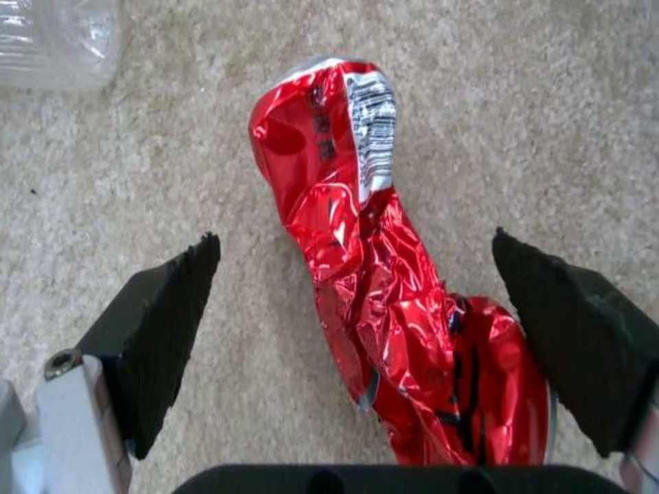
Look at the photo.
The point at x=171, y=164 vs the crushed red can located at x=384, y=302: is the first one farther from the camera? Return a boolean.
true
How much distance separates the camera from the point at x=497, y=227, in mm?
151 mm
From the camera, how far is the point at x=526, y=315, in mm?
104 mm
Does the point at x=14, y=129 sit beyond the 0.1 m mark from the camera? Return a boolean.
true
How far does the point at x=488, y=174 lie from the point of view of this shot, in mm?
157 mm
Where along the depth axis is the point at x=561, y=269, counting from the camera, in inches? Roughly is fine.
4 in
